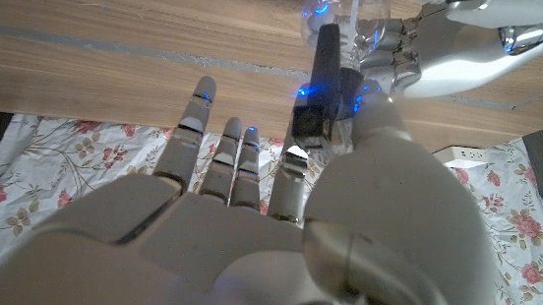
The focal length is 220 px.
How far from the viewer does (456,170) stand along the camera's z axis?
763mm

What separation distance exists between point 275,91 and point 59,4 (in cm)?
32.5

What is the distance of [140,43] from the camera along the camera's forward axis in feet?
1.105

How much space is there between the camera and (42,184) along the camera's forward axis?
0.496 m

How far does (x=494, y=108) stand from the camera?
1.675 ft

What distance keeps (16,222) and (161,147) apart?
31.0 cm

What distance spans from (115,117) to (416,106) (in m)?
0.699

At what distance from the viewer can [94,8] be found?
0.287 m

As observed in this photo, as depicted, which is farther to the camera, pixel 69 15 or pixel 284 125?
pixel 284 125

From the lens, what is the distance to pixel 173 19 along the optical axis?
0.302m

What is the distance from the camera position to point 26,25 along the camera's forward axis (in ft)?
1.011

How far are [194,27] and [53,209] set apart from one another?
0.489 m

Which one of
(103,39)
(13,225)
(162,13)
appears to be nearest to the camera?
(162,13)

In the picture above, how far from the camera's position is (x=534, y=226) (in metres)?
0.672

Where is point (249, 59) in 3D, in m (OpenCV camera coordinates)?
(-0.036, -0.142, 0.367)

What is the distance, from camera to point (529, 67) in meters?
0.389

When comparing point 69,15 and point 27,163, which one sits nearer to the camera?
point 69,15

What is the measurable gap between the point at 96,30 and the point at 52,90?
0.216 metres

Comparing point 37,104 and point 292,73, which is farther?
point 37,104

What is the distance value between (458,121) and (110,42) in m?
0.761

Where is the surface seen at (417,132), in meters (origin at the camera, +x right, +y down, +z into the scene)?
(0.411, -0.052, 0.612)

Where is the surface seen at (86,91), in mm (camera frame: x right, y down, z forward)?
(-361, -110, 436)

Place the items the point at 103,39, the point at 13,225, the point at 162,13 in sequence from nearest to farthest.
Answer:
the point at 162,13 < the point at 103,39 < the point at 13,225
